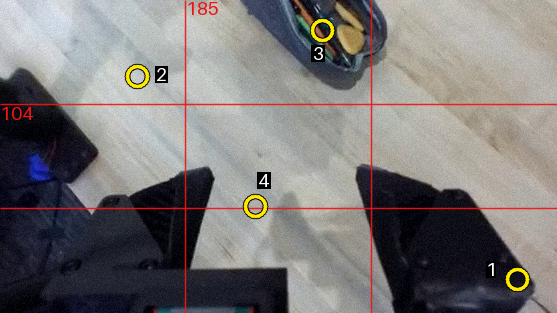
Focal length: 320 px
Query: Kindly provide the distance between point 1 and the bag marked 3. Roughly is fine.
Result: Point 1 and the bag marked 3 are 362 mm apart.
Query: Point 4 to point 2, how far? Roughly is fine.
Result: Point 4 and point 2 are 266 mm apart.
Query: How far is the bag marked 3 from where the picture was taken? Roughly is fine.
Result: The distance between the lens and the bag marked 3 is 404 mm.
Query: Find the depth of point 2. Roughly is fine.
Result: Point 2 sits 482 mm from the camera.
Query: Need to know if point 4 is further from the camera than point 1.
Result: Yep
